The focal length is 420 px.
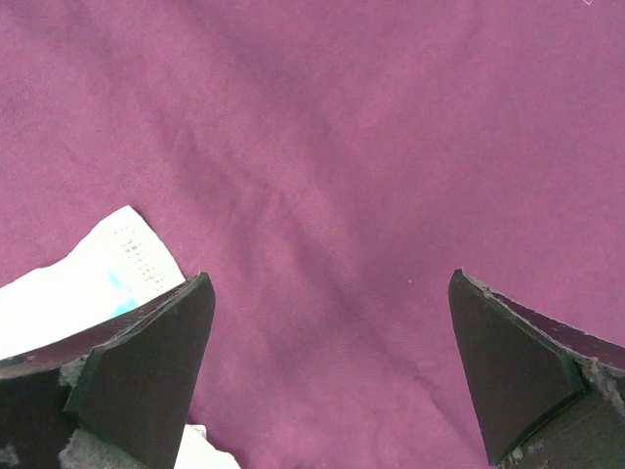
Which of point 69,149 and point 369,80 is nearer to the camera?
point 69,149

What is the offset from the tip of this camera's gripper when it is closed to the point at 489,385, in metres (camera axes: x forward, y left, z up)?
(-0.041, -0.040, -0.023)

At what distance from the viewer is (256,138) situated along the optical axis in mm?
230

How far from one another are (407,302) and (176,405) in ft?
0.552

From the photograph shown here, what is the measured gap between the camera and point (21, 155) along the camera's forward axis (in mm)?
210

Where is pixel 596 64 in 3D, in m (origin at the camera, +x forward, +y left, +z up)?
(0.269, -0.189, 0.113)

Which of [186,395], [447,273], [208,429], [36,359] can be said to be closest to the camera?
[36,359]

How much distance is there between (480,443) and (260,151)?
0.769ft

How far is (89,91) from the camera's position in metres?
0.213

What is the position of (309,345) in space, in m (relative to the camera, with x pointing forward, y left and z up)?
(0.244, 0.001, -0.064)

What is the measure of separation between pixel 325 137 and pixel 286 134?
2.2 centimetres

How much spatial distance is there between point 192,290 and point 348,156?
0.140m

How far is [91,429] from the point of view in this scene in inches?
3.02

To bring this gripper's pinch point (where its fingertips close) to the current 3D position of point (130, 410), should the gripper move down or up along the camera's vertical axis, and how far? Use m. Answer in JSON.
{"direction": "down", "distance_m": 0.020}

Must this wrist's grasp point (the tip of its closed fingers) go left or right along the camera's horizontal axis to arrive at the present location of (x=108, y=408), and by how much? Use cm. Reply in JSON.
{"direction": "left", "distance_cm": 4.5}

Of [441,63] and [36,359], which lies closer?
[36,359]

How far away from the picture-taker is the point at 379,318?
0.825 ft

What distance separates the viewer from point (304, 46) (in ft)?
0.761

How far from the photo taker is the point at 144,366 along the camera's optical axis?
9.7 centimetres

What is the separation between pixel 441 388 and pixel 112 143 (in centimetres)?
23.7

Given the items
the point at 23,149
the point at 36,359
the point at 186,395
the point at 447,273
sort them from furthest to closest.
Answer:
the point at 447,273 > the point at 23,149 > the point at 186,395 > the point at 36,359

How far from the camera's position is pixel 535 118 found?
0.863 feet

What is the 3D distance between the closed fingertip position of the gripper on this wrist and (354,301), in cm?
10.3

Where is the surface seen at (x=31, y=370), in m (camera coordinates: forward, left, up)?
(0.068, 0.044, -0.021)

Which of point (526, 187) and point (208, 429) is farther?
point (526, 187)

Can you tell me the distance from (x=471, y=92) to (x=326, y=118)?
93mm

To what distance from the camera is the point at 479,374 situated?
116 millimetres
